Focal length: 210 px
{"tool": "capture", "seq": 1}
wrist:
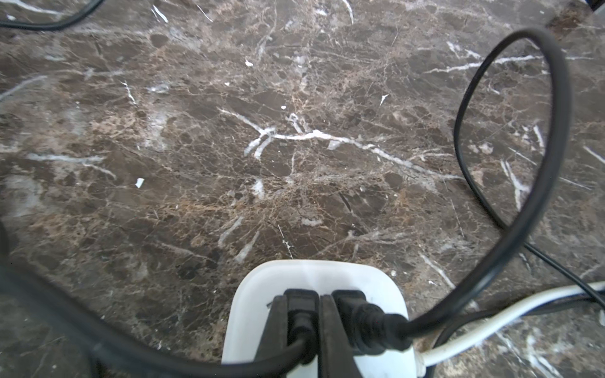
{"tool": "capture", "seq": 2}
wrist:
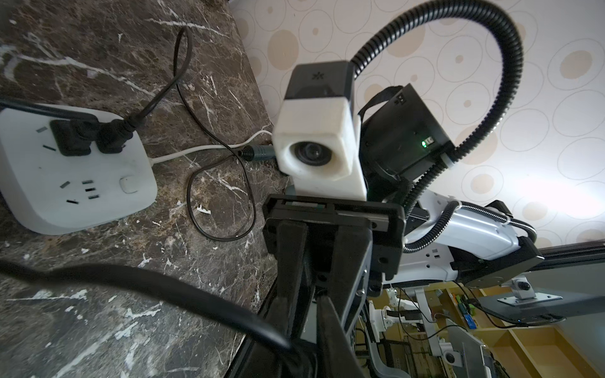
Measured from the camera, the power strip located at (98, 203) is seven inches away.
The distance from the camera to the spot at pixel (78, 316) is seven inches.
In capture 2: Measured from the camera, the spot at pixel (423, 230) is ten inches away.
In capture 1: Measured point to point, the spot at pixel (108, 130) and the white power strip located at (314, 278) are seven inches apart.
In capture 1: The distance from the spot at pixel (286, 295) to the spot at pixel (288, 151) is four inches.
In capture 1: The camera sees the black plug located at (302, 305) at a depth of three inches.
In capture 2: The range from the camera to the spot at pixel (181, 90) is thirteen inches.
